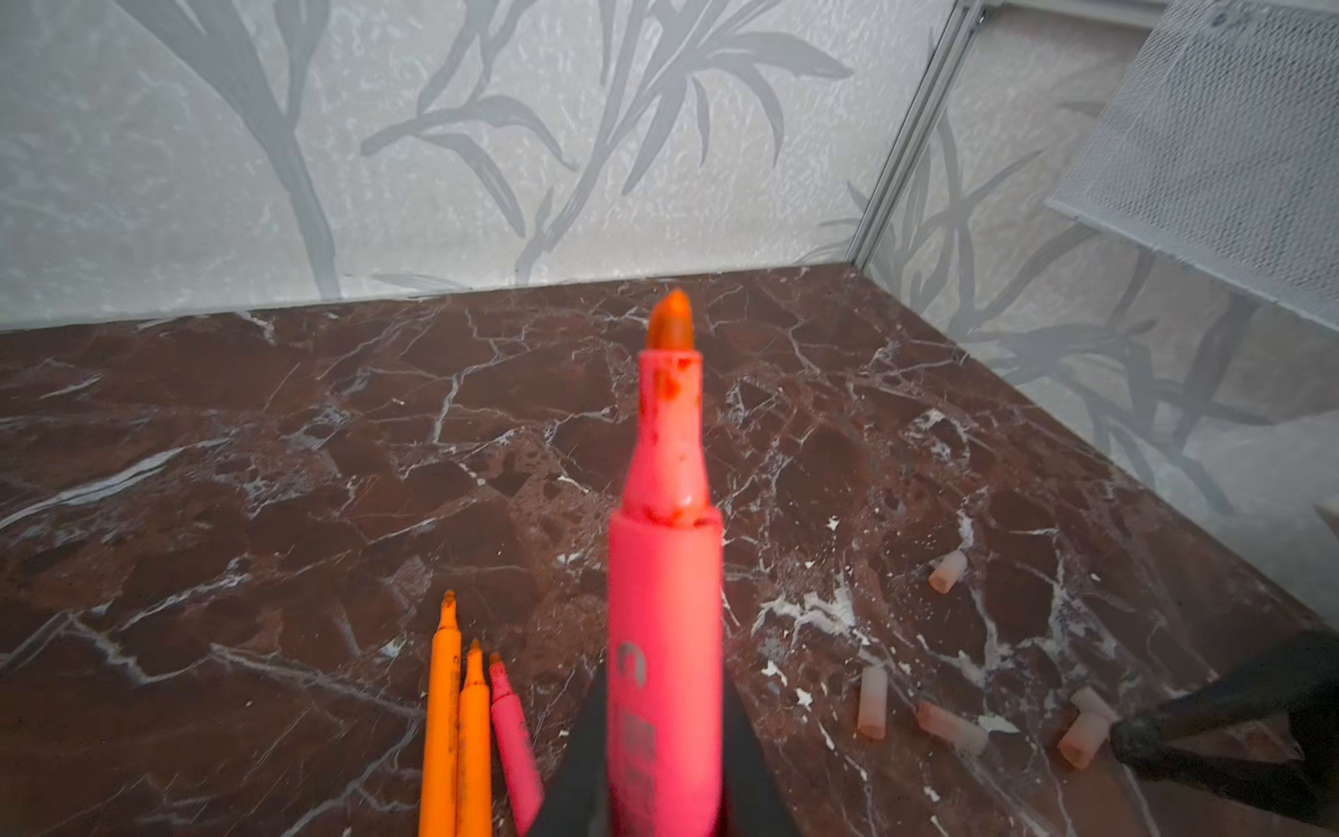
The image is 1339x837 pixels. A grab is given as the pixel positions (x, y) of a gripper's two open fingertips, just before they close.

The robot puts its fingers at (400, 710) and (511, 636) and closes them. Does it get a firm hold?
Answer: No

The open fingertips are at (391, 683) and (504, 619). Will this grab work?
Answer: Yes

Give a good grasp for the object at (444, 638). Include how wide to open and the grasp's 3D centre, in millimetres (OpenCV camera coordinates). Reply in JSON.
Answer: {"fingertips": [[385, 672], [510, 610]], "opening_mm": 70, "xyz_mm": [-128, 124, 278]}

